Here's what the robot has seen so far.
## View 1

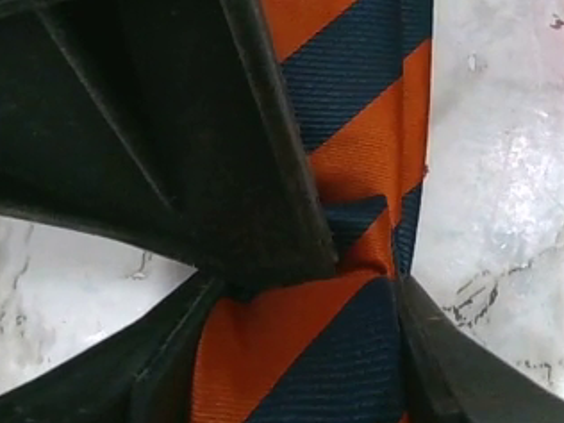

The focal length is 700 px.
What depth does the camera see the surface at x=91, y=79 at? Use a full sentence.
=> In this image, the depth of the surface at x=91, y=79 is roughly 9.6 cm.
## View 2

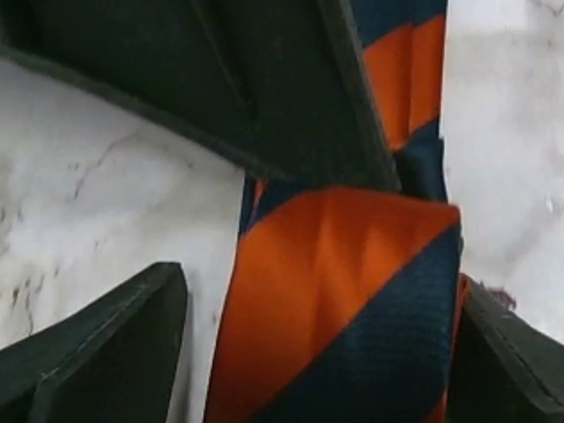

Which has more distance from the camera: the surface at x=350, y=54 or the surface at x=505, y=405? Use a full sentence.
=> Of the surface at x=505, y=405 and the surface at x=350, y=54, the camera is farther from the surface at x=350, y=54.
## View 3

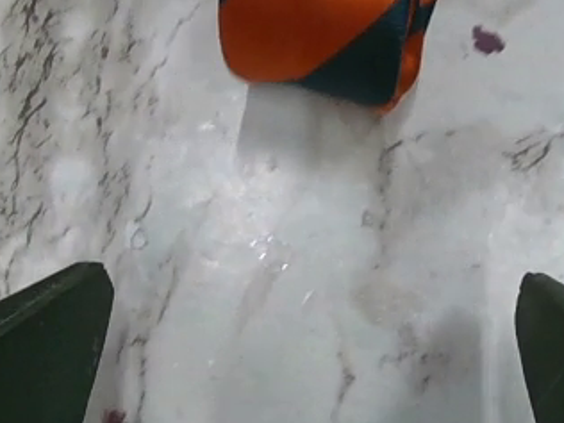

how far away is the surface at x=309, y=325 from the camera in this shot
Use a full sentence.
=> Relative to the camera, the surface at x=309, y=325 sits at a depth of 16.9 cm.
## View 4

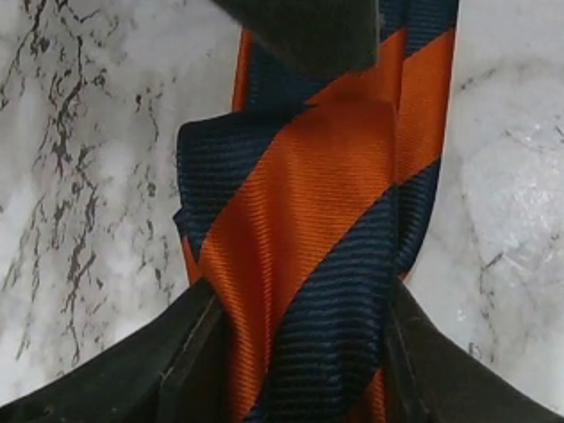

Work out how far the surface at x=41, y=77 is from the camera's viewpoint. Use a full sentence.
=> From where the picture was taken, the surface at x=41, y=77 is about 16.9 cm away.
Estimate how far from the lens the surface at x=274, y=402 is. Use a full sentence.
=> The distance between the lens and the surface at x=274, y=402 is 11.9 cm.
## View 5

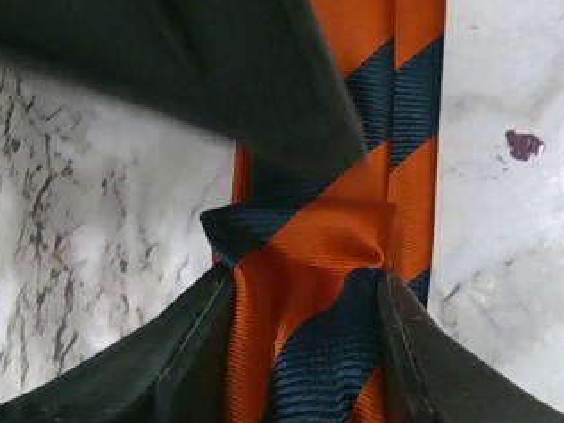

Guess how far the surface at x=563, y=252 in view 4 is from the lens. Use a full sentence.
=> The range from the camera to the surface at x=563, y=252 in view 4 is 15.4 cm.
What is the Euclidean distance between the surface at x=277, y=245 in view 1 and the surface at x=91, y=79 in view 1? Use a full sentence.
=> As the crow flies, the surface at x=277, y=245 in view 1 to the surface at x=91, y=79 in view 1 is 4.9 cm.
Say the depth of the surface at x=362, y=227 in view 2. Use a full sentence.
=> From the lens, the surface at x=362, y=227 in view 2 is about 12.1 cm away.
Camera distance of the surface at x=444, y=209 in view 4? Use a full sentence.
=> The distance between the lens and the surface at x=444, y=209 in view 4 is 15.8 cm.
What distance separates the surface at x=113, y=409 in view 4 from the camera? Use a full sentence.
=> The distance from the camera to the surface at x=113, y=409 in view 4 is 7.9 cm.
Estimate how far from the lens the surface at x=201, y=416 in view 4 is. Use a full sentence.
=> Relative to the camera, the surface at x=201, y=416 in view 4 sits at a depth of 10.9 cm.
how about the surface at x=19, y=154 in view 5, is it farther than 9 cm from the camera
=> yes
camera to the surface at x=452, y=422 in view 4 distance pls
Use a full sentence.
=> In camera coordinates, the surface at x=452, y=422 in view 4 has a depth of 7.2 cm.
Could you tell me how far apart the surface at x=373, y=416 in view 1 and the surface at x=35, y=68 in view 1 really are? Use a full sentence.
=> The distance separating the surface at x=373, y=416 in view 1 and the surface at x=35, y=68 in view 1 is roughly 7.4 cm.
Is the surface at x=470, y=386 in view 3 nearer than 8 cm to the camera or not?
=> no
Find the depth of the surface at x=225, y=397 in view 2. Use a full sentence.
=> Measured from the camera, the surface at x=225, y=397 in view 2 is 11.8 cm away.
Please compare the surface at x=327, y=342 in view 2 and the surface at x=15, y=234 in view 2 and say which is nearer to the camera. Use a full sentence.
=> Comparing how far the surface at x=327, y=342 in view 2 and the surface at x=15, y=234 in view 2 are from the camera, the nearer is the surface at x=327, y=342 in view 2.
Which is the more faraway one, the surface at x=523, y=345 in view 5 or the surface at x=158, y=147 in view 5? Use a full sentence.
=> Checking the surface at x=523, y=345 in view 5 against the surface at x=158, y=147 in view 5, the farther from the camera turns out to be the surface at x=158, y=147 in view 5.
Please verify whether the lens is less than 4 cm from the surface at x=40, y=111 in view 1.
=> no
